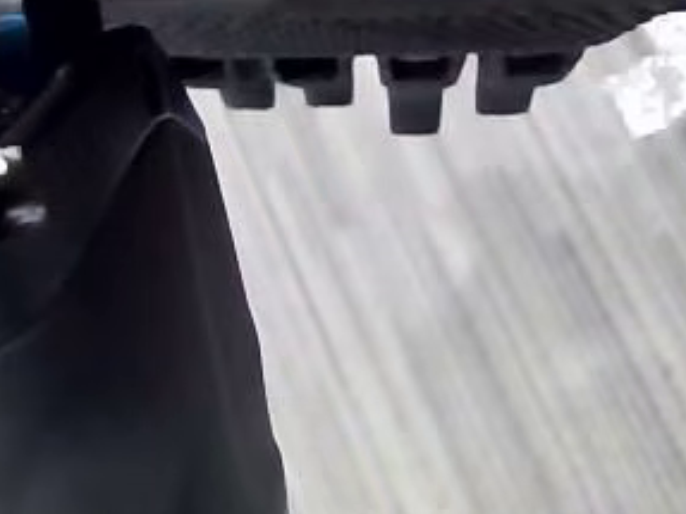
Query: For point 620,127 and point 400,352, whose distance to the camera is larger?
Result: Point 400,352
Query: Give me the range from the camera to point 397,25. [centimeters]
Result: 7.8 centimeters
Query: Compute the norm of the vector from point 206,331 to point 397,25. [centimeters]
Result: 3.9 centimeters
